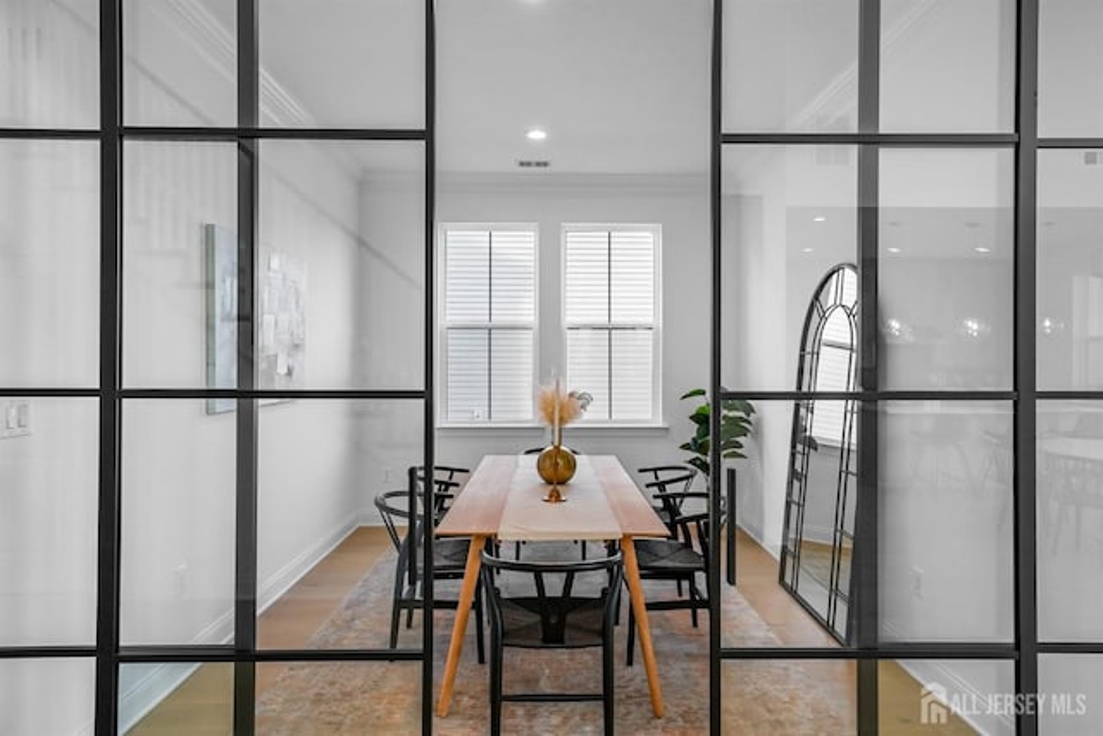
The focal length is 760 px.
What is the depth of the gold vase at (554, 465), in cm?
356.4
